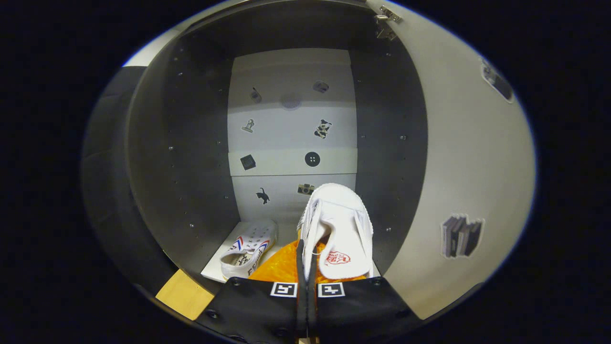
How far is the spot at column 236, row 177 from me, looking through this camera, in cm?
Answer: 39.1 cm
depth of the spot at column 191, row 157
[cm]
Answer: 23.0 cm
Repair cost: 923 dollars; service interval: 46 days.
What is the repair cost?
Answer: 923 dollars
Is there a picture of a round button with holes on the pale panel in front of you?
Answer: Yes, there is a dark round button picture on the panel.
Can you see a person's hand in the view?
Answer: No, there is no person's hand in view.
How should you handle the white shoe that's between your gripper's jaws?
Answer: Grip it gently and keep it clean.
